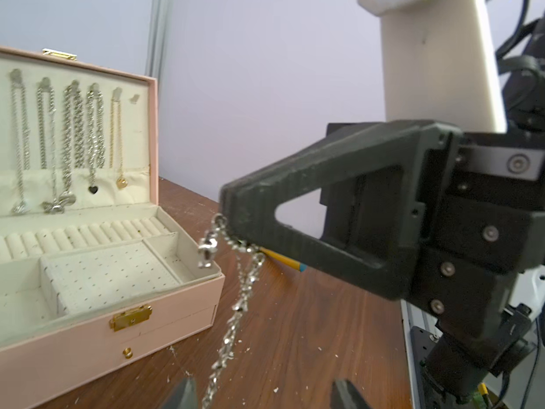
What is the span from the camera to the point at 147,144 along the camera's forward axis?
426 millimetres

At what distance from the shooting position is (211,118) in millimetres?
727

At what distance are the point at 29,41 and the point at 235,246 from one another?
1.984 feet

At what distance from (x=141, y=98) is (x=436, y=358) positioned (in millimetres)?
521

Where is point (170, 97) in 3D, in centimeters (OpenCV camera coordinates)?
(-26.0, -25.5, 74.8)

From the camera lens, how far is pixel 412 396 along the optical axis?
1.227 feet

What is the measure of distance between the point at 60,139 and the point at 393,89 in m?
0.387

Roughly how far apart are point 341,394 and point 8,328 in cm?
34.2

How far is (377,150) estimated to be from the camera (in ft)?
0.337

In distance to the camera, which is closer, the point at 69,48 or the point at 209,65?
the point at 69,48

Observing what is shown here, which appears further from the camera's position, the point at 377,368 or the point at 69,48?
the point at 69,48

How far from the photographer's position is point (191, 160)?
775 mm

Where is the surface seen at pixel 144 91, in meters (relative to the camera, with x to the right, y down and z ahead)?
(-0.177, -0.145, 0.402)

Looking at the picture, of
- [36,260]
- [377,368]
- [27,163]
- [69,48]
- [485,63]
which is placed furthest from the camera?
[69,48]

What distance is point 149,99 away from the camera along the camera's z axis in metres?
0.409

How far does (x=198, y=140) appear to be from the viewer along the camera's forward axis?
753 mm

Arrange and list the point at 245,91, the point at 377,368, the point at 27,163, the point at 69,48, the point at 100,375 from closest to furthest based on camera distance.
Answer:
the point at 100,375, the point at 27,163, the point at 377,368, the point at 69,48, the point at 245,91

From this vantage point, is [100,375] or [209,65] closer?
[100,375]

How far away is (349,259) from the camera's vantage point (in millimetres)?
109

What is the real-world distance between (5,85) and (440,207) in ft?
1.332

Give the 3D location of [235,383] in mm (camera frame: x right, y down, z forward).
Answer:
(-40, 181, 312)

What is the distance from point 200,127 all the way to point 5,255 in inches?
20.20

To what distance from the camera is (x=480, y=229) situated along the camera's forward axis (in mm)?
111
